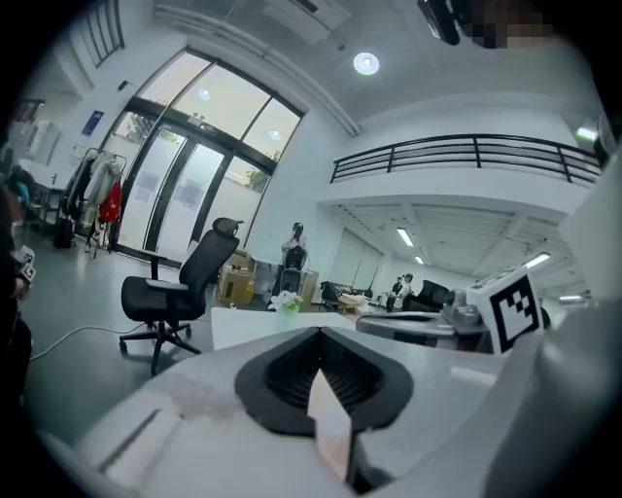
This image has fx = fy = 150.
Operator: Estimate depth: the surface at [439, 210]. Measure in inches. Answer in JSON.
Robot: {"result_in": 83.7}
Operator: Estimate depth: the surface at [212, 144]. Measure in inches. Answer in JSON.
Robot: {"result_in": 78.7}
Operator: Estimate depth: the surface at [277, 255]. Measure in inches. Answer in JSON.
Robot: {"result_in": 117.4}
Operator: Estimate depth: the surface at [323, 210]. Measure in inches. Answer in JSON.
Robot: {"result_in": 137.3}
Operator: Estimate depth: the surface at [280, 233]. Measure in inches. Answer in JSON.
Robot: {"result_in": 116.3}
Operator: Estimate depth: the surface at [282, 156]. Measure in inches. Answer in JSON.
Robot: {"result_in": 106.7}
